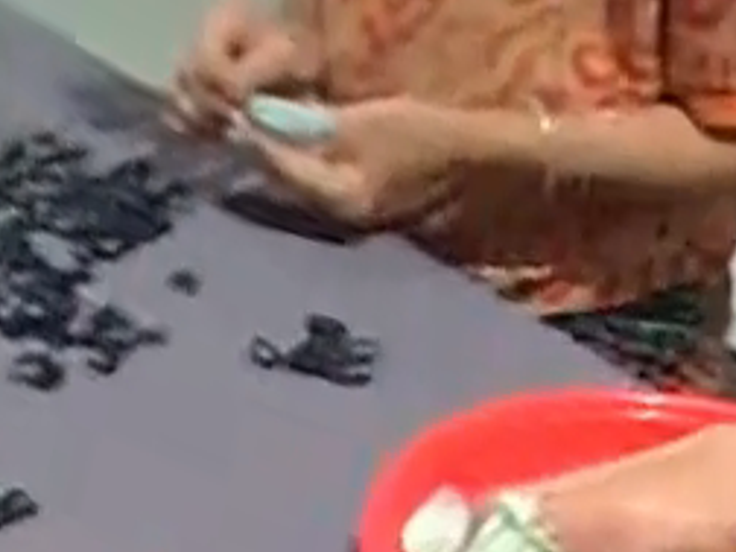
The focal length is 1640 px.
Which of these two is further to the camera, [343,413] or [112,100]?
[112,100]

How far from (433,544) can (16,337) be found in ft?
0.81

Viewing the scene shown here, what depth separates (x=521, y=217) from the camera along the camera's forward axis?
964mm

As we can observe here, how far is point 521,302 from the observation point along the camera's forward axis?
3.080ft

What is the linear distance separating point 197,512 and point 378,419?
11.0 cm

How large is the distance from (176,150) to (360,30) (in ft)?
0.72

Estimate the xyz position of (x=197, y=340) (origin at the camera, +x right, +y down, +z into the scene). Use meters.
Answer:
(-0.082, 0.031, 0.793)

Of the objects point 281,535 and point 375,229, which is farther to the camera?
point 375,229

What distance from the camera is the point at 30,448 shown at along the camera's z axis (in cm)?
70.1

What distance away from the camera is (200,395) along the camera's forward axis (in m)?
0.75

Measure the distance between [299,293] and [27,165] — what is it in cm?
22.4

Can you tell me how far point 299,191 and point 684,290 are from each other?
0.28 metres

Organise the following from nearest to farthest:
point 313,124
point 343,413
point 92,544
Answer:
1. point 92,544
2. point 343,413
3. point 313,124

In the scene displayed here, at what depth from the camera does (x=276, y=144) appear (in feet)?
2.91

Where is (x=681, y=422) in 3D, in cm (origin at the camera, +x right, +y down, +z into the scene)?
(14.1, 6.6, 73.3)

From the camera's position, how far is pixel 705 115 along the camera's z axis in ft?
2.94

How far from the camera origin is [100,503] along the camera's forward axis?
684mm

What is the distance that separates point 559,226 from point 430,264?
111 millimetres

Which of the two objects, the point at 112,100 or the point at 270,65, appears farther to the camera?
the point at 112,100

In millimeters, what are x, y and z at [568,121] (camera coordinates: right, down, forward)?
(111, -86, 906)

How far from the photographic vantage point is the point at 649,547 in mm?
278

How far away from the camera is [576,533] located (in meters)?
0.28

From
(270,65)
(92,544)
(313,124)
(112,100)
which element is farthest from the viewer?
(112,100)
